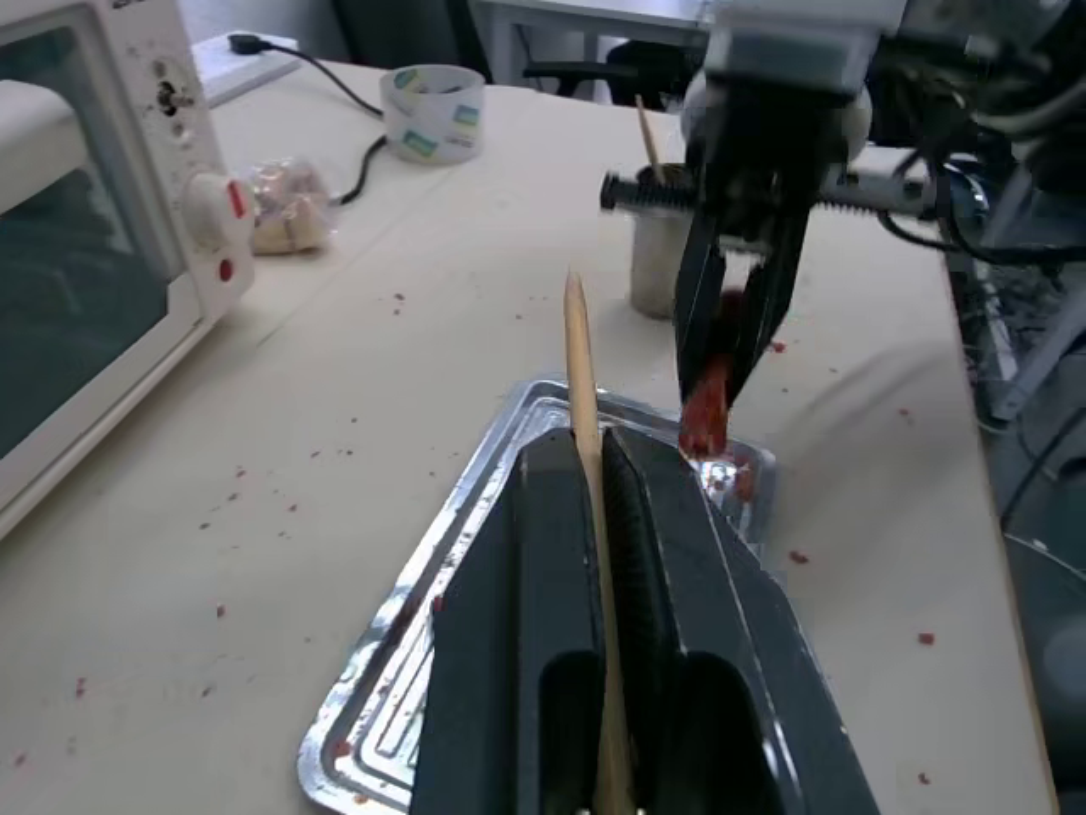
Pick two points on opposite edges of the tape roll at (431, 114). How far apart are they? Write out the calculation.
Physical span ≈ 8.6 cm
Opposite edges: (386, 114), (481, 114)
Span in the image = 481 − 386 = 95 px
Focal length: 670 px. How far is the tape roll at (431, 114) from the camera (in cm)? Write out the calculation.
Depth = focal length × physical span / span in the image = 670 × 8.6 / 95 = 60.7 cm
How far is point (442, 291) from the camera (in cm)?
45.2
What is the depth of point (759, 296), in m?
0.235
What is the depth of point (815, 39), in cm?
19.2
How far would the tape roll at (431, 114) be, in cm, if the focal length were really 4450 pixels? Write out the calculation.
Depth = focal length × physical span / span in the image = 4450 × 8.6 / 95 = 402.8 cm
